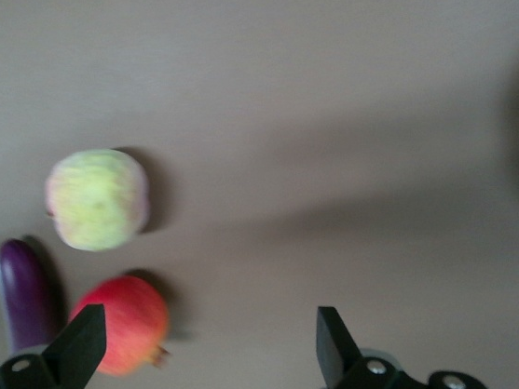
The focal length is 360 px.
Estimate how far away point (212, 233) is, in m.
0.322
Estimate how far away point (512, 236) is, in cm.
29.2
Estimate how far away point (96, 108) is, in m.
0.308
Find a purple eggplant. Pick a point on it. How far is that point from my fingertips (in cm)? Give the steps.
Where the fingertips would meet: at (214, 314), depth ~ 16.4 cm
Purple eggplant: at (25, 288), depth ~ 32.3 cm
Forward = object depth - fingertip depth = 32.3 - 16.4 = 15.9 cm
Right of the fingertips ~ -18.1 cm
Down from the fingertips ~ 3.5 cm
Straight-line distance = sqrt(forward**2 + right**2 + down**2) = sqrt(15.9**2 + (-18.1)**2 + 3.5**2) = 24.3 cm
